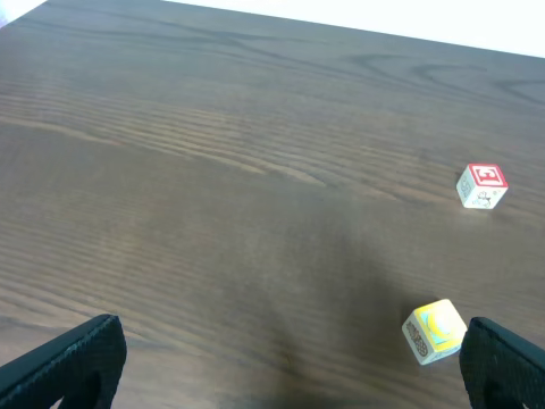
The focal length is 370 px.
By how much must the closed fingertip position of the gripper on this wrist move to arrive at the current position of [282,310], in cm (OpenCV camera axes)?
(0.4, 4.7, 18.5)

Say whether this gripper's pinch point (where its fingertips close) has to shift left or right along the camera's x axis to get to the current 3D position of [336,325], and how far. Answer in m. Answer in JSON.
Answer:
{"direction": "right", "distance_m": 0.044}

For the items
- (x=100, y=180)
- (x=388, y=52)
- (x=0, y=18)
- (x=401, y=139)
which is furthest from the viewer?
(x=0, y=18)

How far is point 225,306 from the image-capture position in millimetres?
282

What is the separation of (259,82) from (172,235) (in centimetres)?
24.7

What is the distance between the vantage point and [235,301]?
11.17 inches

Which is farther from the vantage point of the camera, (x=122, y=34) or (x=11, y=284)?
(x=122, y=34)

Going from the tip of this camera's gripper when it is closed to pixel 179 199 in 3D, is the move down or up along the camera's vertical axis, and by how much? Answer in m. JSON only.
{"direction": "up", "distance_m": 0.039}

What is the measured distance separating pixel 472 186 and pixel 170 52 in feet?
1.379

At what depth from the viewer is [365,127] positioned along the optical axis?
418mm

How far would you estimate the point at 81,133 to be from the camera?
40.5 cm

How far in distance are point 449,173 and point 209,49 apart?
360mm

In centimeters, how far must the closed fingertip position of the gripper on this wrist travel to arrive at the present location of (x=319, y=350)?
18.2

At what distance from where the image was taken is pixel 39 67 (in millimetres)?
484

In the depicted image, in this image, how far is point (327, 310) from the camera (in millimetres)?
280

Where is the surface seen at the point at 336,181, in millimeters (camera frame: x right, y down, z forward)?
(64, -23, 365)

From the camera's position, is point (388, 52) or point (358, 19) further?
point (358, 19)

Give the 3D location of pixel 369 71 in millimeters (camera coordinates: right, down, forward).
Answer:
(132, -182, 495)

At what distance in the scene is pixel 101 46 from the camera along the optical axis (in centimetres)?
52.3

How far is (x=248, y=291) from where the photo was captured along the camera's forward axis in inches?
11.39

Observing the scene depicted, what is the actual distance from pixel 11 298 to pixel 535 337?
1.301 feet

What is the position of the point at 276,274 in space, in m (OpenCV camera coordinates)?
(0.004, 0.057, 0.299)

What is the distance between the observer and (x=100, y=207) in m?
0.341

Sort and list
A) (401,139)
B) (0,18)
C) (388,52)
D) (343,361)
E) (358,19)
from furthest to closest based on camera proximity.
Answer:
(0,18), (358,19), (388,52), (401,139), (343,361)

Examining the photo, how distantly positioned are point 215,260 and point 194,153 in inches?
5.18

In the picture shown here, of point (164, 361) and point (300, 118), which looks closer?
point (164, 361)

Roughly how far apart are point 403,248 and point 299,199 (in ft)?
0.342
